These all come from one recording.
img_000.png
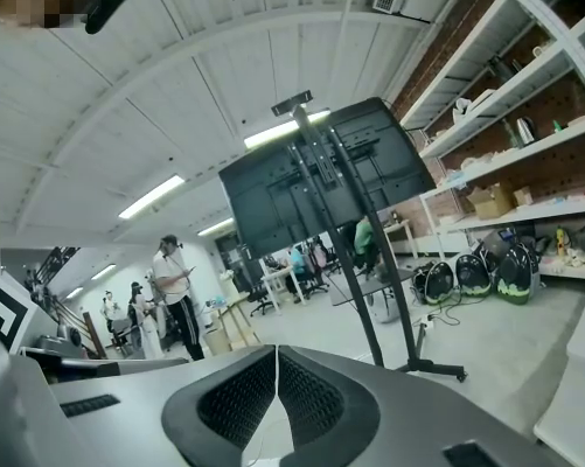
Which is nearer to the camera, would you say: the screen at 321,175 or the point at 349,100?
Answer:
screen at 321,175
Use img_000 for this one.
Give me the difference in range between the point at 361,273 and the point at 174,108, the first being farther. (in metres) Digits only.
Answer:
1.79
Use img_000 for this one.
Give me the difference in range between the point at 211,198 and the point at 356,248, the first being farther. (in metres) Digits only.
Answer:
0.51
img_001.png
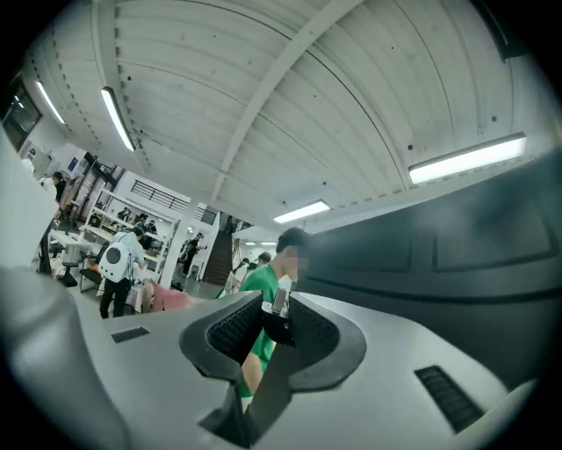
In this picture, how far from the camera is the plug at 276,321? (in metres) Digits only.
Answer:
0.09
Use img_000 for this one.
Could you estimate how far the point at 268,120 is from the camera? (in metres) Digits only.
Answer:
2.50
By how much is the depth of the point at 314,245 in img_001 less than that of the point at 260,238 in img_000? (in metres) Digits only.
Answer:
0.72
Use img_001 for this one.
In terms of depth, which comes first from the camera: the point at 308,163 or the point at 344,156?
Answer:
point at 344,156
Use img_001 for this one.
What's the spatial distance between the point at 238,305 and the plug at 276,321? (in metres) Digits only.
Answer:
0.04
